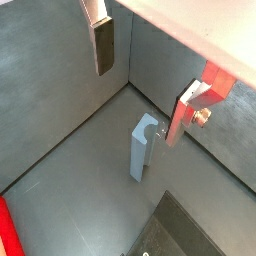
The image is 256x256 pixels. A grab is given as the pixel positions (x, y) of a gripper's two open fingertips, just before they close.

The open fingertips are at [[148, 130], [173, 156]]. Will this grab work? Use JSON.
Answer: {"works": false, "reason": "finger_hits_object"}

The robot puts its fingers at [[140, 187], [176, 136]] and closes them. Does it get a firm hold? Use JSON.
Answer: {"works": false, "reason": "misses"}

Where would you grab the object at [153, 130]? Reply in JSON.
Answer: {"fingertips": [[123, 167], [159, 122]]}

